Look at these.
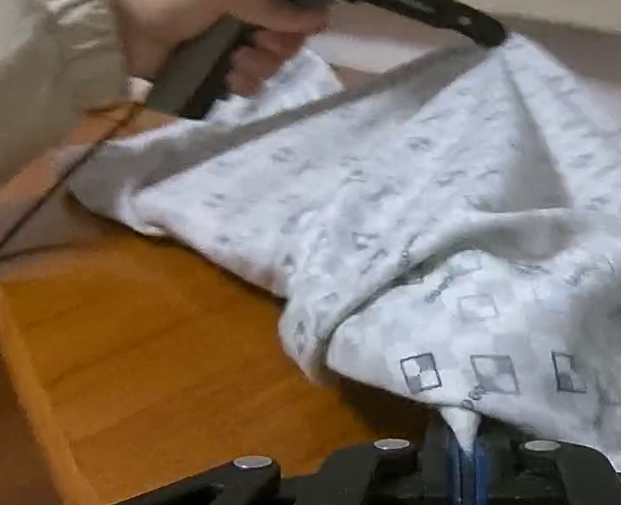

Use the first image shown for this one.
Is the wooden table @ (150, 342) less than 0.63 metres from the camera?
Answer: Yes
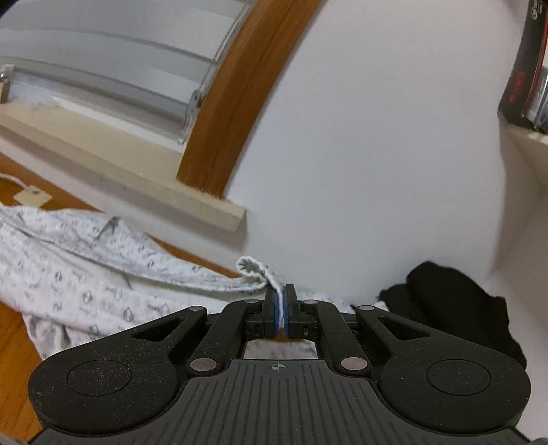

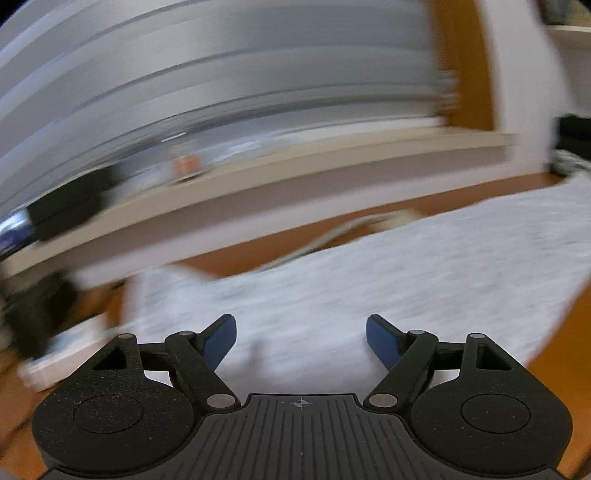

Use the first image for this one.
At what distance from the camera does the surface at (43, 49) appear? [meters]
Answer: Approx. 0.317 metres
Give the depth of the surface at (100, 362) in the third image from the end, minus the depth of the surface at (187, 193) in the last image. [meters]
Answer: -0.055 metres
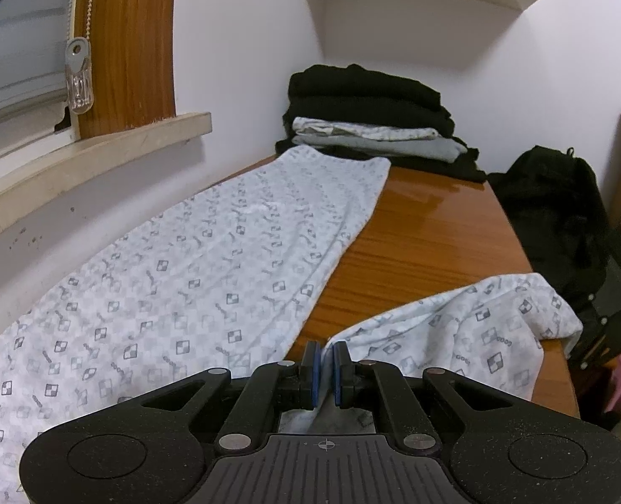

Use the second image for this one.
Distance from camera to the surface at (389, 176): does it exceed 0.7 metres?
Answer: No
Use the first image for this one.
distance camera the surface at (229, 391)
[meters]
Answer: Approx. 0.226 metres
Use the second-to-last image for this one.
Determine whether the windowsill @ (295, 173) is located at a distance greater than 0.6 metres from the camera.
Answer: No
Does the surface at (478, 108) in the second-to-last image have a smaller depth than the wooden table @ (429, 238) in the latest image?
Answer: No
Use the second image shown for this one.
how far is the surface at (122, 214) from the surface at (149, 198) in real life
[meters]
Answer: Approx. 0.070 metres
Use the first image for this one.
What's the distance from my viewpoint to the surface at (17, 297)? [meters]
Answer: Approx. 0.309 metres
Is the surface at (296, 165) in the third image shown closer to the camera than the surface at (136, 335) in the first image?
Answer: No
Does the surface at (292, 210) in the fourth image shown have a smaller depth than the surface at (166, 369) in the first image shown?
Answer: No
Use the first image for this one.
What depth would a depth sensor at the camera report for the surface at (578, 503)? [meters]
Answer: Approx. 0.072 metres
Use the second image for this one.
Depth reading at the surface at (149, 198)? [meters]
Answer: Approx. 0.383 metres
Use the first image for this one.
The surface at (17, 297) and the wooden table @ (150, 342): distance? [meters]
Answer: Approx. 0.099 metres
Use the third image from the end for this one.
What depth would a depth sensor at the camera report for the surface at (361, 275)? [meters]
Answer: Approx. 0.435 metres
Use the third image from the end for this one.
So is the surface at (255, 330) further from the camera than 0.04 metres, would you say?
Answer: Yes
